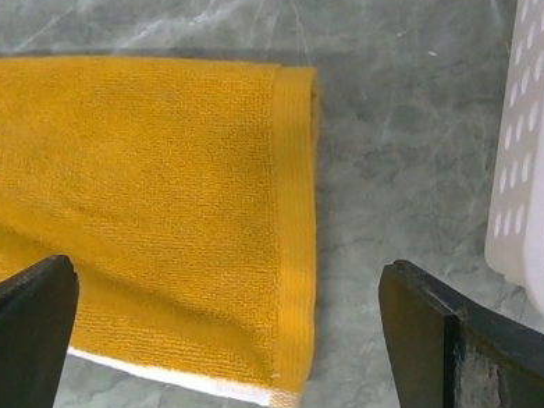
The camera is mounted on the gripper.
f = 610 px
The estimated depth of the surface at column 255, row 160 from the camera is 22.1 cm.
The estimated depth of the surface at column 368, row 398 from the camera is 22.7 cm.
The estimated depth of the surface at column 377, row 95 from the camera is 23.5 cm.
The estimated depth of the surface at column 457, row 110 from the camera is 23.1 cm.
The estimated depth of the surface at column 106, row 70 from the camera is 23.8 cm.
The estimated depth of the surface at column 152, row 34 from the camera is 24.9 cm.
